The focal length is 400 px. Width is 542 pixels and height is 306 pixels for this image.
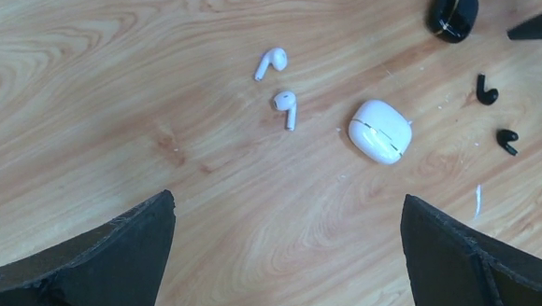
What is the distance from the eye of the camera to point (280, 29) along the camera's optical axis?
1.097 feet

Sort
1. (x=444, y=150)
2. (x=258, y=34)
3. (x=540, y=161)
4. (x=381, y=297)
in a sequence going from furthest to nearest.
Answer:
(x=540, y=161)
(x=444, y=150)
(x=381, y=297)
(x=258, y=34)

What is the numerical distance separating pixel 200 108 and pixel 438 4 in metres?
0.233

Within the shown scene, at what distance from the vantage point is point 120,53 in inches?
11.84

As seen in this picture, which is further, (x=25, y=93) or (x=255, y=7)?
(x=255, y=7)

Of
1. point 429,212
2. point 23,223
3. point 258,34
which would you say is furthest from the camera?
point 258,34

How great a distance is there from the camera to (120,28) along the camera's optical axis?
0.301m

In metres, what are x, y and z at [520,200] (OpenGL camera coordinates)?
(0.254, -0.048, -0.396)

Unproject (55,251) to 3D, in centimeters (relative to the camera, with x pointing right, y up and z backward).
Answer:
(-4.9, -2.2, -9.3)

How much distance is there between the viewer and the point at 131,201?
0.299 meters

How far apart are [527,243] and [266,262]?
0.274m

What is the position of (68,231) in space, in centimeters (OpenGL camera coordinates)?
(-14.1, -5.5, -28.8)

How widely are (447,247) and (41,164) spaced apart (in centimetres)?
27.3

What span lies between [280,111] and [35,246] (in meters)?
0.202

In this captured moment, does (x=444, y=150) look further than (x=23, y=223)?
Yes

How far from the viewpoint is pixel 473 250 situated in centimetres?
9.2

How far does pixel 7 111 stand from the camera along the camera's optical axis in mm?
281

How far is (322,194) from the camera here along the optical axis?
0.339 m

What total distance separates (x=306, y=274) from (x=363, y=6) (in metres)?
0.238

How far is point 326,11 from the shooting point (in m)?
0.346

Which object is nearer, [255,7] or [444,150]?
[255,7]

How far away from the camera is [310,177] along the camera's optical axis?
336 mm

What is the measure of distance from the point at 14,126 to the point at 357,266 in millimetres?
282
